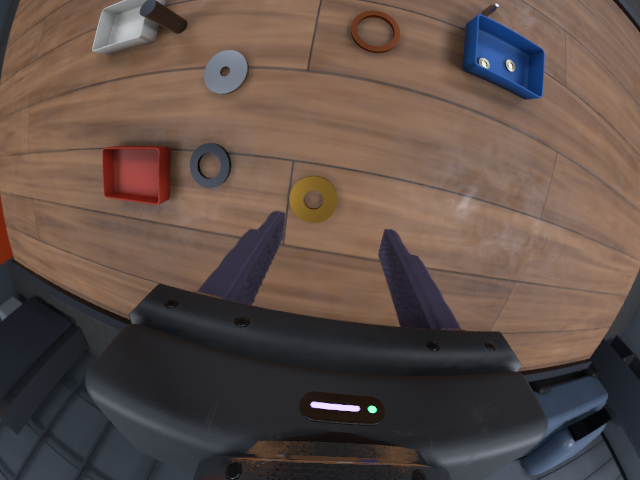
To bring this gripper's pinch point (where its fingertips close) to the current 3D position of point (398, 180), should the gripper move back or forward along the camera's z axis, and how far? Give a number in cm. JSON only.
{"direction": "forward", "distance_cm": 14.2}

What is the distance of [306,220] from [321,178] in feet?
0.21

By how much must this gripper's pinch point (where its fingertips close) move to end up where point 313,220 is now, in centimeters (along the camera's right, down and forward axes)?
(-2.0, -2.3, 16.3)

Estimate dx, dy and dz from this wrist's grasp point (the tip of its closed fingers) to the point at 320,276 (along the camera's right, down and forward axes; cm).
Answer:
(-1.0, 6.4, 20.6)

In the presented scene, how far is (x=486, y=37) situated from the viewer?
24.9cm

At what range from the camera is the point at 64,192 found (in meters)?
0.38

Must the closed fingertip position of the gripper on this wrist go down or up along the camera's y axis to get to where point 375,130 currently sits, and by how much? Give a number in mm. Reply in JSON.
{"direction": "up", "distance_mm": 144}

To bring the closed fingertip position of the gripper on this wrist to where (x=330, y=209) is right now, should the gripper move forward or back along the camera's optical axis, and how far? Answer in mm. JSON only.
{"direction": "forward", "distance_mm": 156}

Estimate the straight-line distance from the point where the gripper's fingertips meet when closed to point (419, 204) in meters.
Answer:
0.21

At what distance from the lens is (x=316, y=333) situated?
71 mm

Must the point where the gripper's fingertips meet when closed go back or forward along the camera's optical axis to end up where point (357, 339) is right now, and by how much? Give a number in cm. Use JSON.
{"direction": "back", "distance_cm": 13.7}

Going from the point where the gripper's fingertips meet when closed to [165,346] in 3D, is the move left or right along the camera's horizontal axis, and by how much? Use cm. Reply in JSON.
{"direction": "left", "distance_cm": 5.0}

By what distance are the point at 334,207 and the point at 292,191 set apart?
0.06 m

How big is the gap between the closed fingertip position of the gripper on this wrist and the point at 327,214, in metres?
0.16

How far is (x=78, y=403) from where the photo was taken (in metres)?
1.43

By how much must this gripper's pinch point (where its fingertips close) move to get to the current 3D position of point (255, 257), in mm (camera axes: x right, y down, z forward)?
(-43, 14, -79)

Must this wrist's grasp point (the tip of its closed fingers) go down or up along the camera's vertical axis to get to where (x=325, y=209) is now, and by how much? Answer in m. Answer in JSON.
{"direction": "up", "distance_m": 0.038}

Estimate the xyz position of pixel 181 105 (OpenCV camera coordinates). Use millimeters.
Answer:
(-212, -206, 321)

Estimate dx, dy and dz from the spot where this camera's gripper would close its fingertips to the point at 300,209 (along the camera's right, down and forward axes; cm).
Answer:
(-3.8, -3.9, 15.8)

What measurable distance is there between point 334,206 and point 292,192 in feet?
0.20
